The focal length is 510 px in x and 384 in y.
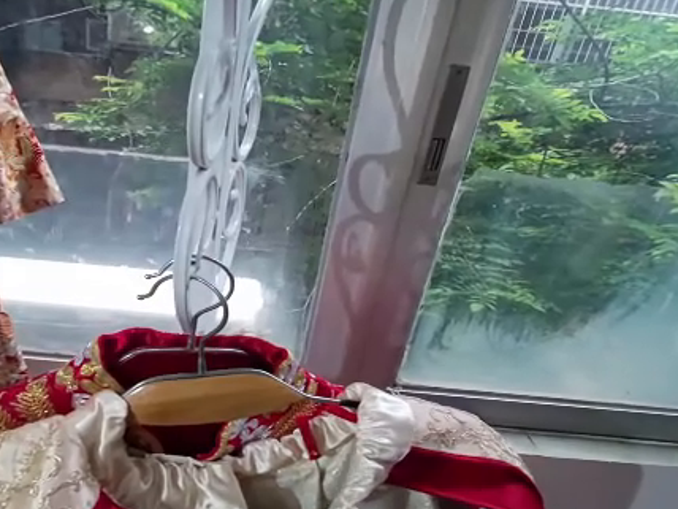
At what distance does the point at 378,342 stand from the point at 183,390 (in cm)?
50.4

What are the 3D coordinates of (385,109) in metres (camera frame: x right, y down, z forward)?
(0.053, -0.234, 0.641)

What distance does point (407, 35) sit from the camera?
608 mm

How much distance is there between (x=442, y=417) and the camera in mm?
353

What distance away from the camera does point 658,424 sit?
92.6 cm

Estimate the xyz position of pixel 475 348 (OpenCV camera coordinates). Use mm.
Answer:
(210, 198, 819)

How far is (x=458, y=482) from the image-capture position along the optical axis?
0.346 m

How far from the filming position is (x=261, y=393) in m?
0.316

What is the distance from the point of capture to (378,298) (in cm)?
74.3

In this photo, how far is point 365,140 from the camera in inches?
25.78

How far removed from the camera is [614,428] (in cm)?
87.5

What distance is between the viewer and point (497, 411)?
0.889 meters

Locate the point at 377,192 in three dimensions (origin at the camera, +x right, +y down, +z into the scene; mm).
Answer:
(46, -106, 682)
